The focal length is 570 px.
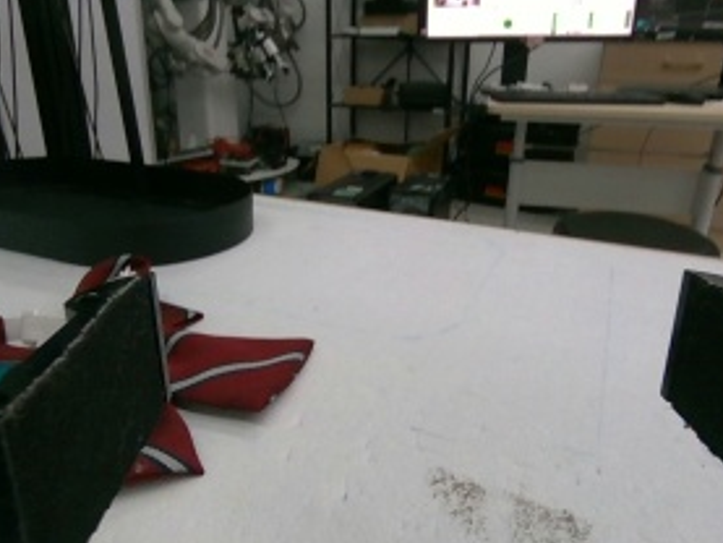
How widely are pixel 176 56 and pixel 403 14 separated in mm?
1265

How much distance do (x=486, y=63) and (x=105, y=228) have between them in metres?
3.163

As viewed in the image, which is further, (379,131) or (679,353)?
(379,131)

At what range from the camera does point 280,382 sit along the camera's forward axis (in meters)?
0.227

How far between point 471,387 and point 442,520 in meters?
0.077

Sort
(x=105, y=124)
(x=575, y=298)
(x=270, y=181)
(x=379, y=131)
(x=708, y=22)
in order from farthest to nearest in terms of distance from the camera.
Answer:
1. (x=379, y=131)
2. (x=270, y=181)
3. (x=105, y=124)
4. (x=708, y=22)
5. (x=575, y=298)

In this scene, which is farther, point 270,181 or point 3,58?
point 270,181

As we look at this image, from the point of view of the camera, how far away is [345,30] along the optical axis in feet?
10.881

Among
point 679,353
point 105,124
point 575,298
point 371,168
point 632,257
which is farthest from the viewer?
point 371,168

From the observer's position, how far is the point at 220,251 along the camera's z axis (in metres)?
0.390

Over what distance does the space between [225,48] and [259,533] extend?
3.188 m

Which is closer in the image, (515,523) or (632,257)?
(515,523)

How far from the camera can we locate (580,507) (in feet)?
0.587

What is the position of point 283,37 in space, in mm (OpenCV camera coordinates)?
(-445, -1330, 3226)

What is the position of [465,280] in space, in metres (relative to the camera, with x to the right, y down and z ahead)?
(0.065, 0.006, 0.352)

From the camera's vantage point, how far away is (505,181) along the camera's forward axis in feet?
9.798

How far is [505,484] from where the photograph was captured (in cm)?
18.8

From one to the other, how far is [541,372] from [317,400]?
4.01 inches

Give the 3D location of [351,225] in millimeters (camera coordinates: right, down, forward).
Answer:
(-8, -36, 455)

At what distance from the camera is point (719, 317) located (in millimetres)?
85

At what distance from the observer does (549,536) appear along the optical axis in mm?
168

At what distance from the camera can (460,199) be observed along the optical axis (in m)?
3.052

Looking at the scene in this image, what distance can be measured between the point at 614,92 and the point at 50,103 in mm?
1432
